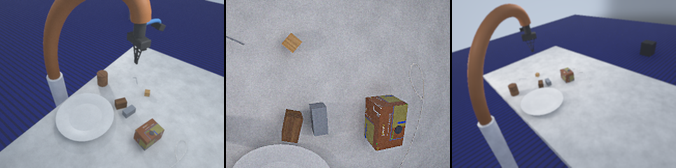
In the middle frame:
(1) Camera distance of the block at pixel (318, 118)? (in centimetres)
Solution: Looks like 35.9cm.
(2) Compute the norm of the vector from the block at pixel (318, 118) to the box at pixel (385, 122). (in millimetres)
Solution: About 134mm.
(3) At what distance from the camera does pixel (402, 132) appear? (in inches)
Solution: I'd say 15.1in.
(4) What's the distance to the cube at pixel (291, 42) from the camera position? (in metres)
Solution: 0.321m, roughly.
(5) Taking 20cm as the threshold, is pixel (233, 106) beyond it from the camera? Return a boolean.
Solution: true
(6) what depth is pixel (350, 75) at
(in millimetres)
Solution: Pixel (350, 75) sits about 395mm away.
